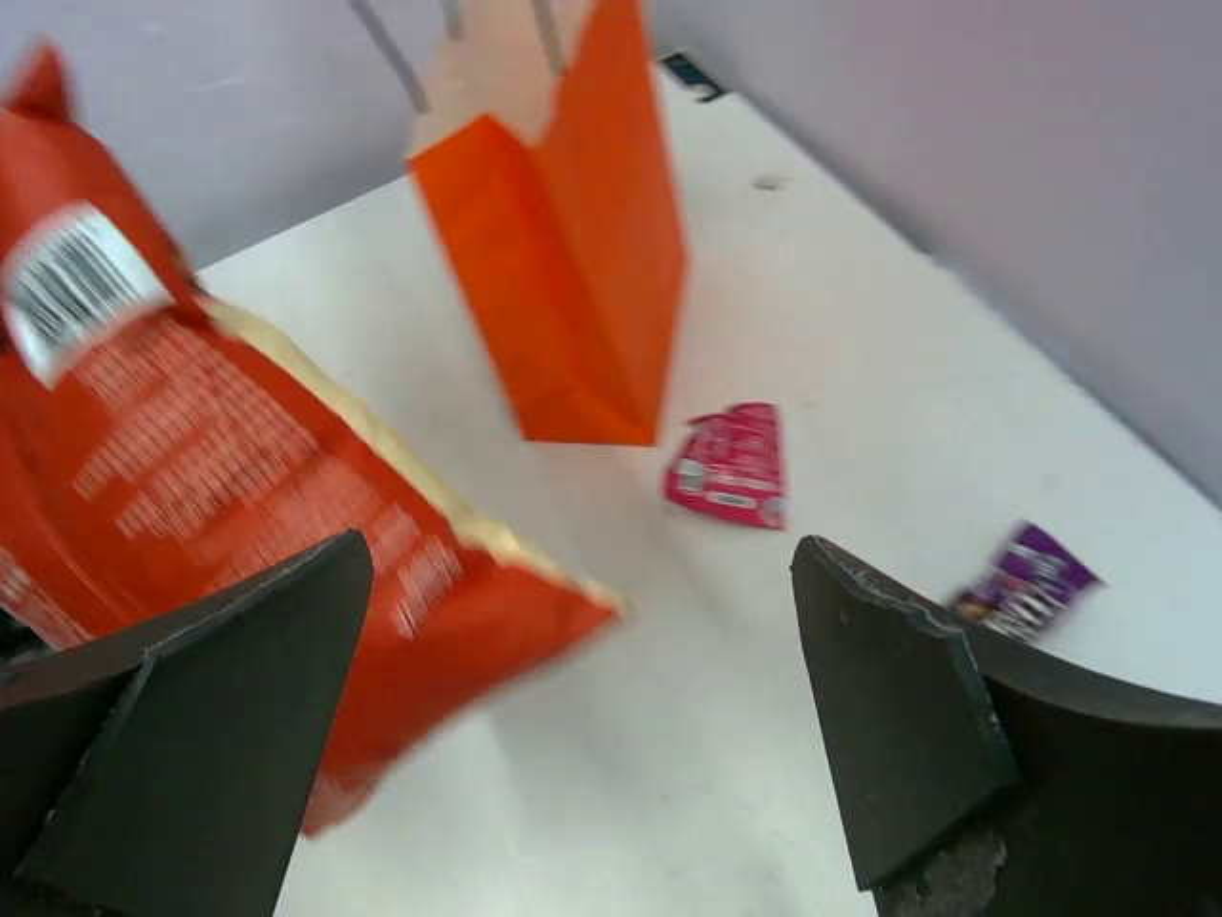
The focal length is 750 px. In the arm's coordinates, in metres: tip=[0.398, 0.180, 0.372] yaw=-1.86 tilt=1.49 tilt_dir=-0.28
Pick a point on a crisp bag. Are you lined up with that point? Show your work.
Crisp bag: at (180, 449)
Going straight down, the gripper lands at: (693, 834)
Offset right in the picture ≈ -0.126 m
Offset up in the picture ≈ 0.056 m
Picture right, in the arm's axes = (cos(yaw), sin(yaw)) = (cos(-1.86), sin(-1.86)) = (-0.285, -0.958)
Picture up, in the arm's axes = (-sin(yaw), cos(yaw)) = (0.958, -0.285)
Move = offset right × picture right + offset up × picture up = -0.126 × (-0.285, -0.958) + 0.056 × (0.958, -0.285) = (0.090, 0.105) m
New position = tip + move = (0.398, 0.180) + (0.090, 0.105) = (0.488, 0.285) m
Length of the move = √(0.090² + 0.105²) = 0.138 m
Lined up (within 0.02 m)? 0.138 ≥ 0.02, so no
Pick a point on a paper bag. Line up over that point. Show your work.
Paper bag: at (537, 161)
Going straight down, the gripper lands at: (693, 834)
Offset right in the picture ≈ -0.047 m
Offset up in the picture ≈ 0.273 m
Picture right, in the arm's axes = (cos(yaw), sin(yaw)) = (cos(-1.86), sin(-1.86)) = (-0.285, -0.958)
Picture up, in the arm's axes = (-sin(yaw), cos(yaw)) = (0.958, -0.285)
Move = offset right × picture right + offset up × picture up = -0.047 × (-0.285, -0.958) + 0.273 × (0.958, -0.285) = (0.275, -0.033) m
New position = tip + move = (0.398, 0.180) + (0.275, -0.033) = (0.673, 0.147) m
Length of the move = √(0.275² + (-0.033)²) = 0.277 m
Lined up before moving (within 0.02 m)? 0.277 ≥ 0.02, so no
